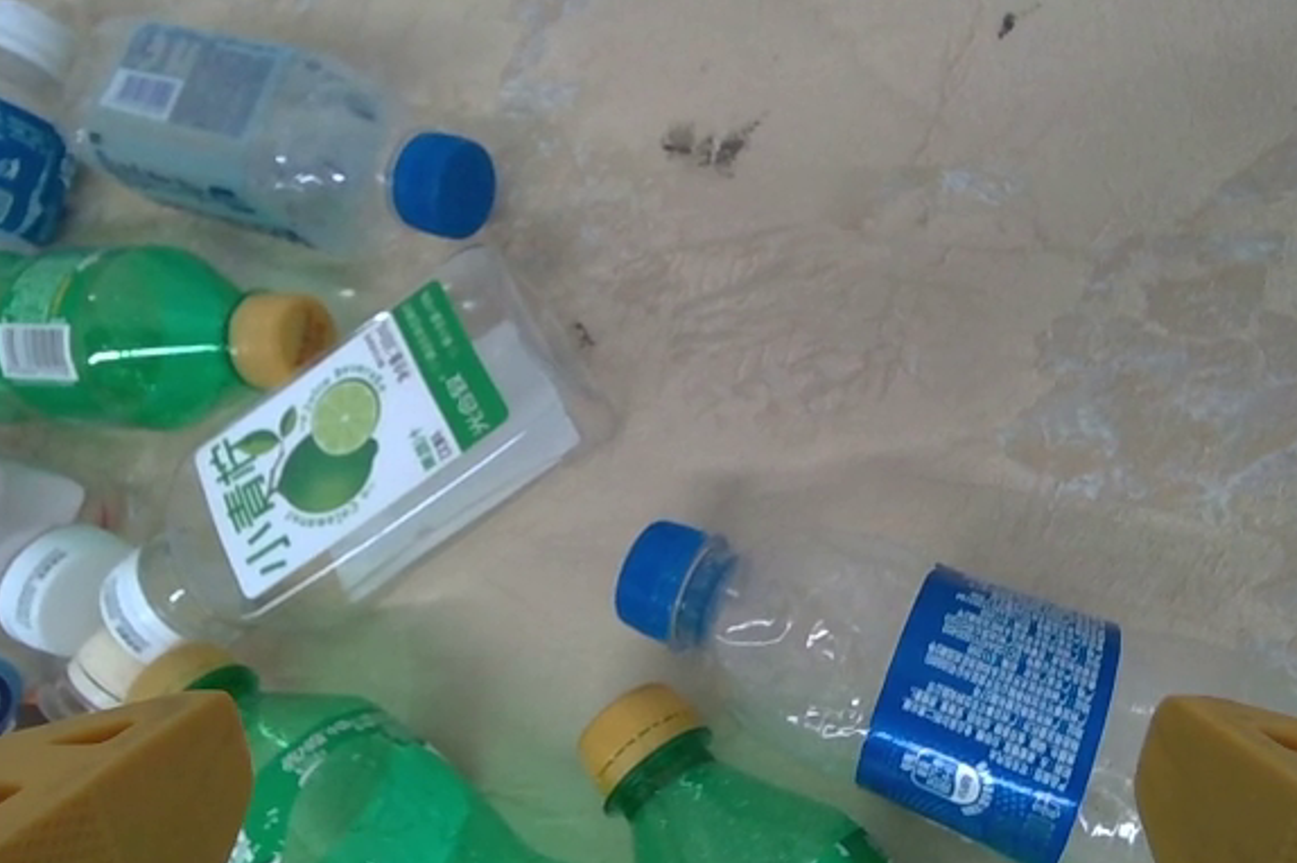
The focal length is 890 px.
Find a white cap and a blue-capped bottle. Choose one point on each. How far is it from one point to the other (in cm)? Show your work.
White cap: pixel (48, 590), depth ≈ 27.1 cm
Blue-capped bottle: pixel (254, 134), depth ≈ 27.8 cm
Difference across the image ≈ 15.4 cm
Depth difference = 27.8 − 27.1 = 0.7 cm
Distance = √(difference across the image² + depth difference²) = √(15.4² + 0.7²) = 15.4 cm
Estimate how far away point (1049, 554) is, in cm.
22.9
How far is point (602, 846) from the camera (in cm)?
24.2
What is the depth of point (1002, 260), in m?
0.252
